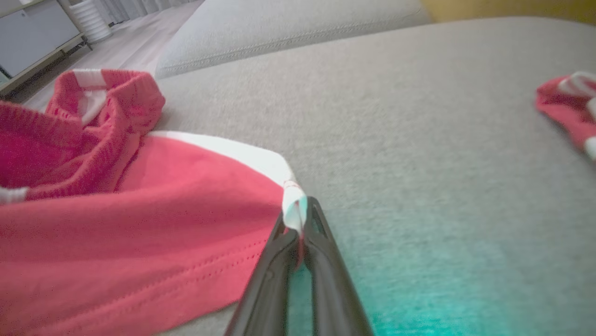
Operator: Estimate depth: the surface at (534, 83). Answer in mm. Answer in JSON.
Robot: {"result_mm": 142}
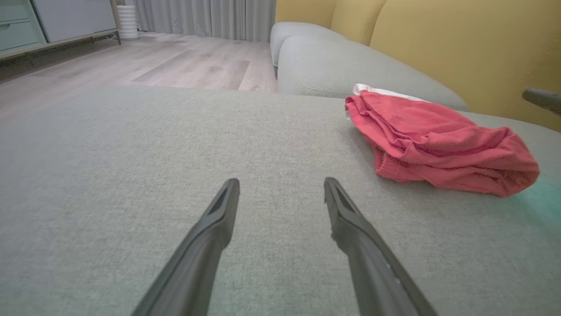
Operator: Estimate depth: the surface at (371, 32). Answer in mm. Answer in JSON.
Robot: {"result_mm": 1476}
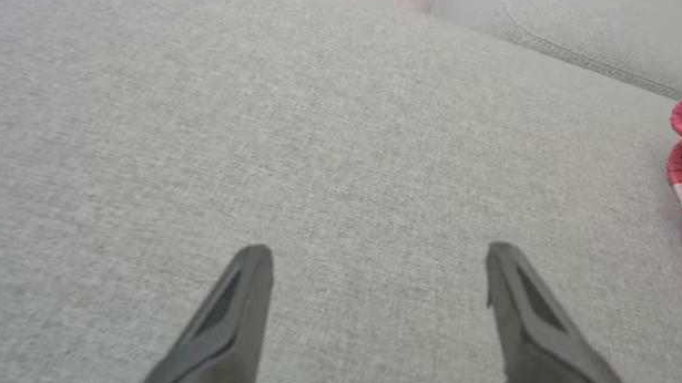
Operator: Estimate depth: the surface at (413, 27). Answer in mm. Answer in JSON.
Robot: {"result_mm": 360}
